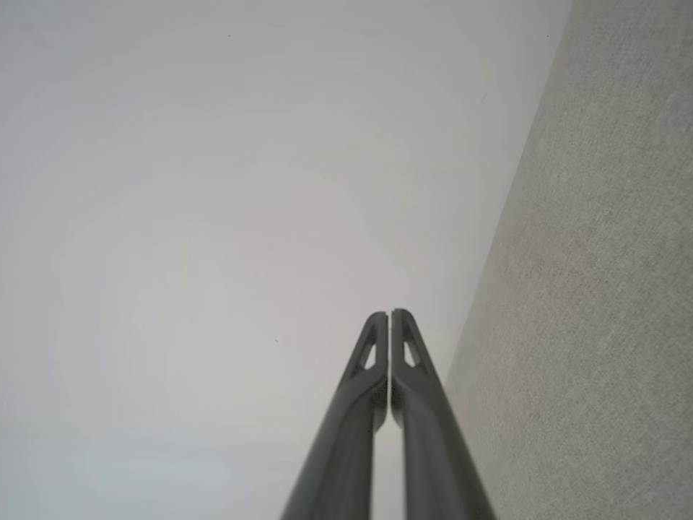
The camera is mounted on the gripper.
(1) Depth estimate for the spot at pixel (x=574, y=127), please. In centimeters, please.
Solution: The spot at pixel (x=574, y=127) sits about 24.1 centimeters away.
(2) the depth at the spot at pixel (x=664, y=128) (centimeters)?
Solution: 15.6 centimeters, roughly.
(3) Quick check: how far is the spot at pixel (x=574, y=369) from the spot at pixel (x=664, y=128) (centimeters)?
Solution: It comes to 14.7 centimeters.
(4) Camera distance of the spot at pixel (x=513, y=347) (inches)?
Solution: That's 11.9 inches.
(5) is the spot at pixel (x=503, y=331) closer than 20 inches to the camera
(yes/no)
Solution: Yes
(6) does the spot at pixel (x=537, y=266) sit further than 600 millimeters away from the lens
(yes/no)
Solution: No
